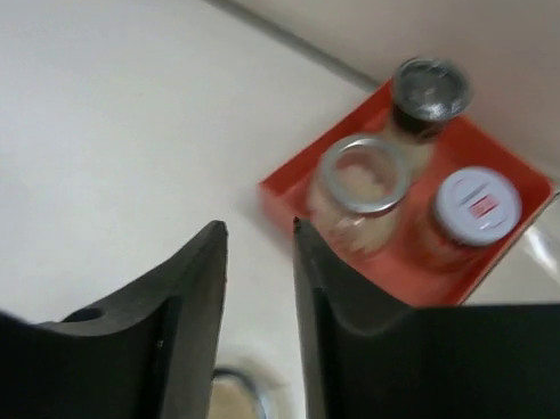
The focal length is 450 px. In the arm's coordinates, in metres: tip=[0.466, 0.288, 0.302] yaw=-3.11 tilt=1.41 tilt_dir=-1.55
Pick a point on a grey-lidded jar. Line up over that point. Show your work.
Grey-lidded jar: pixel (431, 90)
Spot straight below the gripper: (268, 355)
Gap right in the image: about 0.128 m
Gap up in the image: about 0.171 m
Image right, in the arm's axes = (cos(yaw), sin(yaw)) = (cos(-3.11), sin(-3.11)) = (-1.000, -0.032)
Image up, in the arm's axes = (-sin(yaw), cos(yaw)) = (0.032, -1.000)
Move = gap right * image right + gap up * image up = 0.128 * (-1.000, -0.032) + 0.171 * (0.032, -1.000) = (-0.123, -0.175) m
New position = tip + move = (0.466, 0.288) + (-0.123, -0.175) = (0.343, 0.113) m
Length of the move = sqrt((-0.123)^2 + (-0.175)^2) = 0.214 m
Lined up already (within 0.02 m)? 0.214 >= 0.02, so no
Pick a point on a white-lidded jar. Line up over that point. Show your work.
White-lidded jar: pixel (475, 207)
Spot straight below the gripper: (268, 355)
Gap right in the image: about 0.158 m
Gap up in the image: about 0.088 m
Image right, in the arm's axes = (cos(yaw), sin(yaw)) = (cos(-3.11), sin(-3.11)) = (-1.000, -0.032)
Image up, in the arm's axes = (-sin(yaw), cos(yaw)) = (0.032, -1.000)
Move = gap right * image right + gap up * image up = 0.158 * (-1.000, -0.032) + 0.088 * (0.032, -1.000) = (-0.155, -0.093) m
New position = tip + move = (0.466, 0.288) + (-0.155, -0.093) = (0.311, 0.195) m
Length of the move = sqrt((-0.155)^2 + (-0.093)^2) = 0.181 m
Lined up already (within 0.02 m)? 0.181 >= 0.02, so no
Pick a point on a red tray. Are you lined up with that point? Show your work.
Red tray: pixel (464, 145)
Spot straight below the gripper: (268, 355)
Gap right in the image: about 0.196 m
Gap up in the image: about 0.188 m
Image right, in the arm's axes = (cos(yaw), sin(yaw)) = (cos(-3.11), sin(-3.11)) = (-1.000, -0.032)
Image up, in the arm's axes = (-sin(yaw), cos(yaw)) = (0.032, -1.000)
Move = gap right * image right + gap up * image up = 0.196 * (-1.000, -0.032) + 0.188 * (0.032, -1.000) = (-0.190, -0.194) m
New position = tip + move = (0.466, 0.288) + (-0.190, -0.194) = (0.276, 0.094) m
Length of the move = sqrt((-0.190)^2 + (-0.194)^2) = 0.272 m
Lined up (within 0.02 m)? 0.272 >= 0.02, so no
